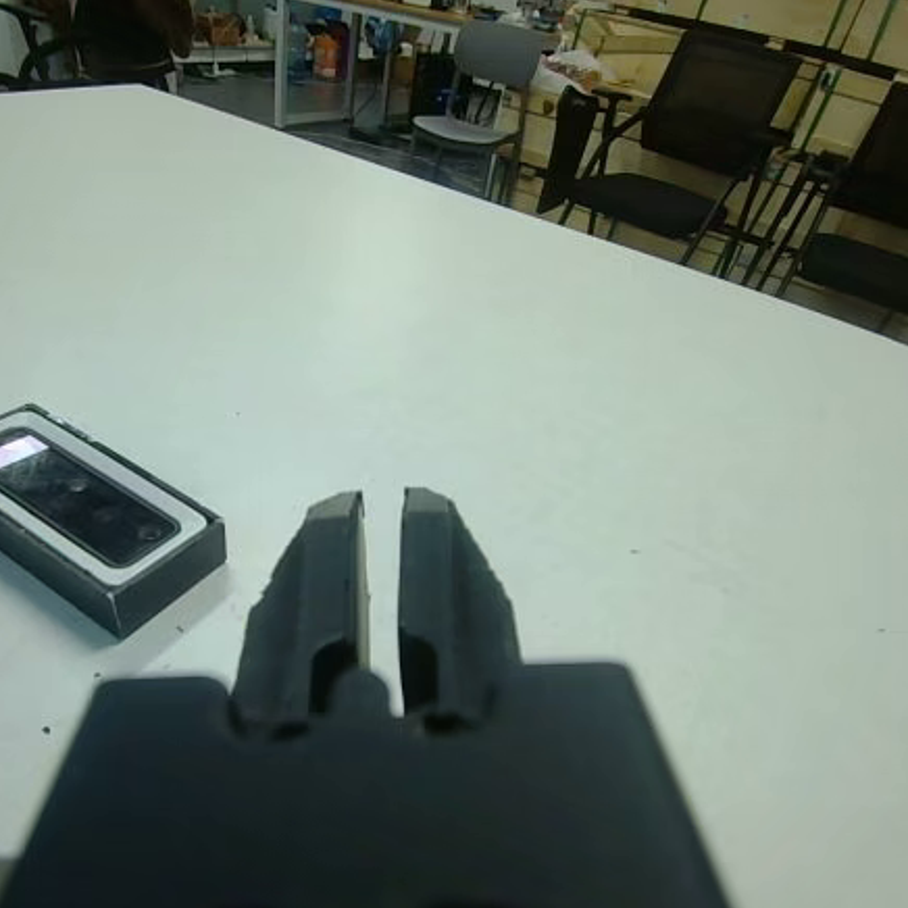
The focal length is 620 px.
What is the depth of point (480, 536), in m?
0.27
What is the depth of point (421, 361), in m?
0.37
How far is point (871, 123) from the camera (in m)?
1.81
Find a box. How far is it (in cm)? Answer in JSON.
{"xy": [115, 594], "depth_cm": 19.1}
